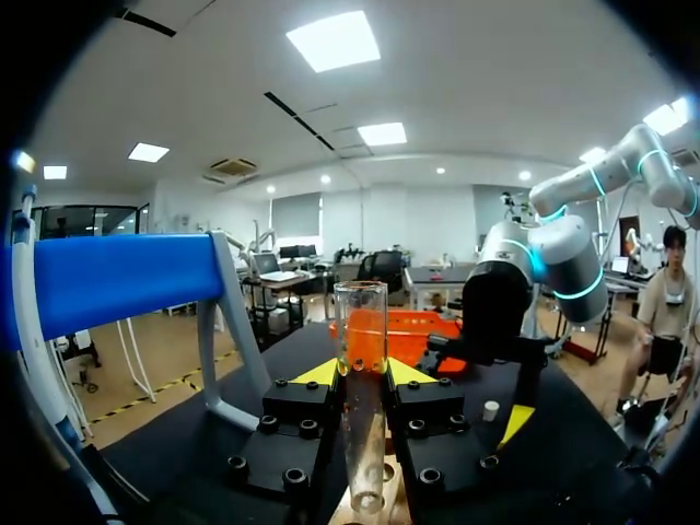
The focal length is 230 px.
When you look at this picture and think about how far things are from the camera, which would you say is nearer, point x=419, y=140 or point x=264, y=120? point x=264, y=120
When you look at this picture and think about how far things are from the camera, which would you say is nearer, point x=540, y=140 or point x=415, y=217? point x=540, y=140
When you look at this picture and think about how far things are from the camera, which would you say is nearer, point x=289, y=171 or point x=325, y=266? point x=325, y=266
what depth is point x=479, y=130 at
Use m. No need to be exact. 2.4
